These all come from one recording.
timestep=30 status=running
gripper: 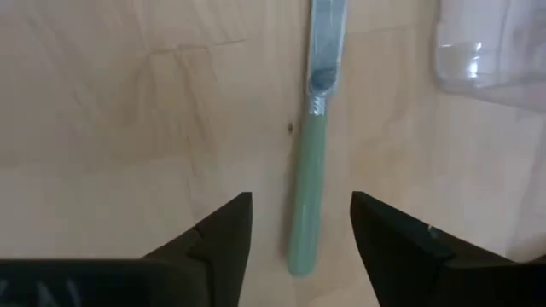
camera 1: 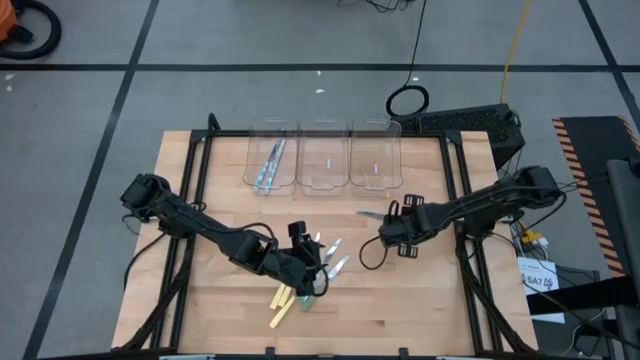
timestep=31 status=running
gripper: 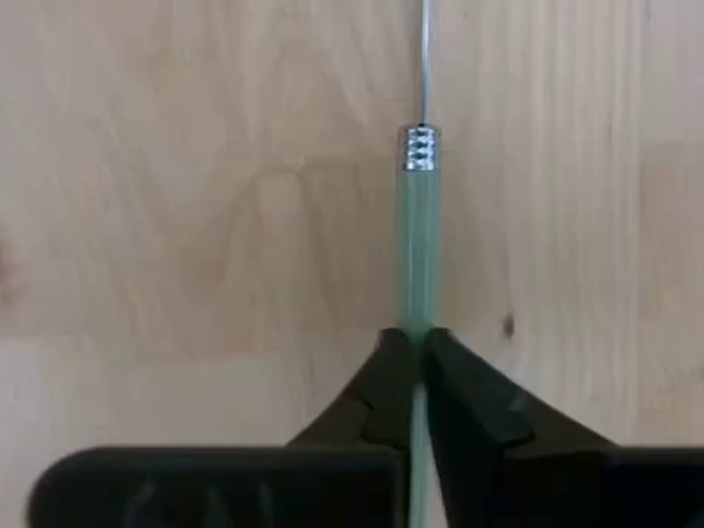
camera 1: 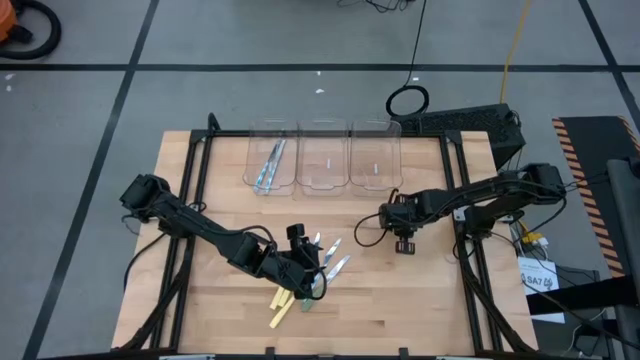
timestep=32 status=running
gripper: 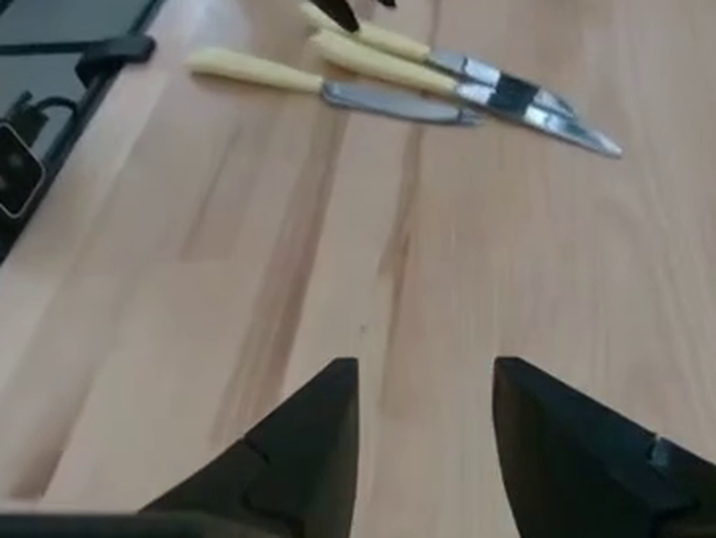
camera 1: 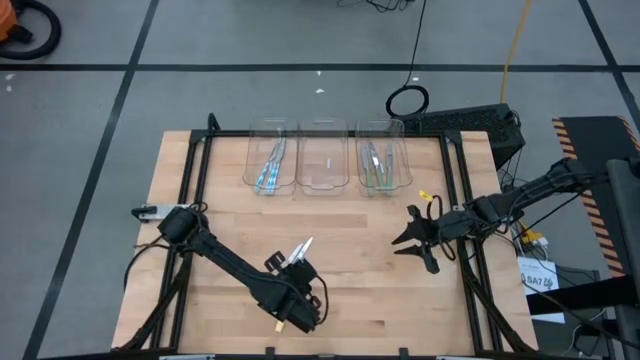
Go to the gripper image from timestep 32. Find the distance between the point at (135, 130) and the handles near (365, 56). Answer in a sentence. The distance is about 0.157 m.
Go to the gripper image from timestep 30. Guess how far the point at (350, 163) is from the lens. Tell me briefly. 0.167 m or so.
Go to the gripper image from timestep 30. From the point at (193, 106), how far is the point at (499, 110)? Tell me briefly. Close to 0.209 m.
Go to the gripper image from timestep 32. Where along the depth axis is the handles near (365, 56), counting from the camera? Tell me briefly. About 0.414 m.
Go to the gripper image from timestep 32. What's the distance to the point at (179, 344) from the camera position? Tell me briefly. Around 0.305 m.
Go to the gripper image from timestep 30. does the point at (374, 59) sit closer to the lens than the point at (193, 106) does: No.
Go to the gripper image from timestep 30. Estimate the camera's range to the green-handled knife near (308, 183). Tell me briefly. Depth: 0.159 m.
